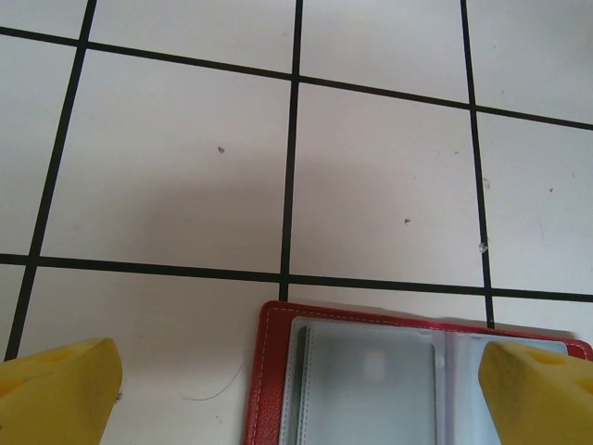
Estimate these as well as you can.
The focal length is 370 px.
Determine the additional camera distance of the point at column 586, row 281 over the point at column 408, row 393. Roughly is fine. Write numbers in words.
Three centimetres
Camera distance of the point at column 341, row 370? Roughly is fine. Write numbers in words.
Fifteen centimetres
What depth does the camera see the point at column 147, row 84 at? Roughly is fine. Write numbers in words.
Seventeen centimetres
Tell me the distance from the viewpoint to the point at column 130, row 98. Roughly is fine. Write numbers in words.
Sixteen centimetres
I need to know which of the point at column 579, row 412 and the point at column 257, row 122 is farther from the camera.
The point at column 257, row 122
